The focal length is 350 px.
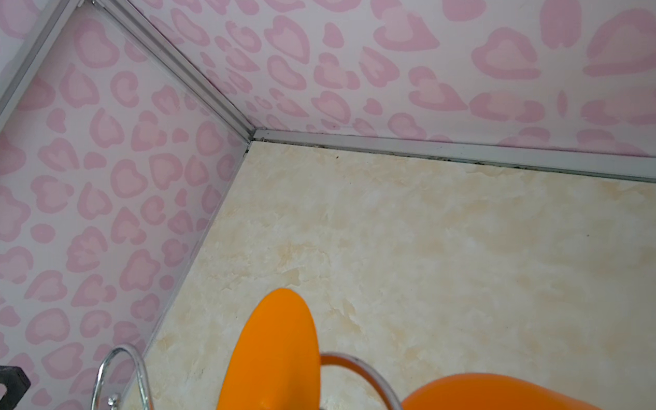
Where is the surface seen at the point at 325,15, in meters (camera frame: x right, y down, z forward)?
(-0.007, -0.206, 0.428)

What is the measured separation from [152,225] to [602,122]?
0.72 meters

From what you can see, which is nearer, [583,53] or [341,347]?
[583,53]

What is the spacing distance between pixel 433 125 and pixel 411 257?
0.589 feet

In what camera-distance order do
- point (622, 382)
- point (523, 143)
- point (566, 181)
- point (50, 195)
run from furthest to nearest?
point (50, 195)
point (523, 143)
point (566, 181)
point (622, 382)

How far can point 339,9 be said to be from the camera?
1.354 ft

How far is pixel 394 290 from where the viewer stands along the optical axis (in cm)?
45.6

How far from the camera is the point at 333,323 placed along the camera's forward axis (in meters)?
0.48

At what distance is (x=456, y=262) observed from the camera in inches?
17.14

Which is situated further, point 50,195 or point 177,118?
point 177,118

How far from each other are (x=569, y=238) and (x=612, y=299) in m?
0.07

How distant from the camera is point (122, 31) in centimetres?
59.7

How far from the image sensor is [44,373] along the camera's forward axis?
579mm

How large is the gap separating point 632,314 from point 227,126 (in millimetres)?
711

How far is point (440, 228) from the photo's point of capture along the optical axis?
46.4cm

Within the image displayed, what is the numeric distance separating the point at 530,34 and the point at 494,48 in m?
0.03

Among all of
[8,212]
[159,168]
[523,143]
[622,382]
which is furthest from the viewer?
[159,168]

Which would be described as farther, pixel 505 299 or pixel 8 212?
pixel 8 212

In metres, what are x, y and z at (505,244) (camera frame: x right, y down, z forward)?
(0.194, 0.044, 0.418)

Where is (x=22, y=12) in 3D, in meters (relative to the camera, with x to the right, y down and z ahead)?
(-0.464, -0.273, 0.489)

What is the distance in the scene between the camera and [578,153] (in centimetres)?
43.8

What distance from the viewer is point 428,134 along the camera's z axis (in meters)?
0.54

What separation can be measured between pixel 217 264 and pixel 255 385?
1.906 feet
